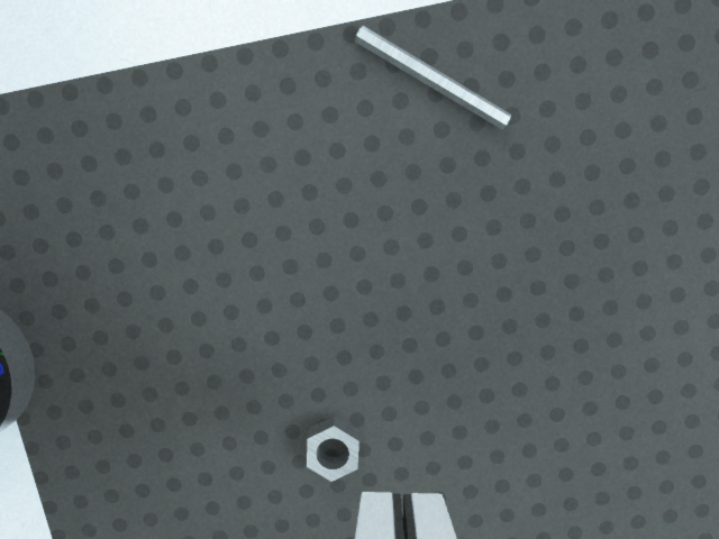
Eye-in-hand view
Q: what's the real distance the surface at column 536, row 390 to the nut at column 327, row 462
(Unit: centimeters)
A: 8.5
Q: How far is the surface at column 508, row 382 to the surface at column 90, row 248 in centimeters?
A: 16.5
Q: Guess how far the nut at column 327, row 462 is from the lens. (Unit: centimeters)
A: 21.8
Q: Estimate the real-world distance between the surface at column 624, row 168 and the surface at column 48, row 489. (Unit: centimeters)
A: 25.2
Q: is the surface at column 266, row 480 closer than 30 cm to the camera
A: yes
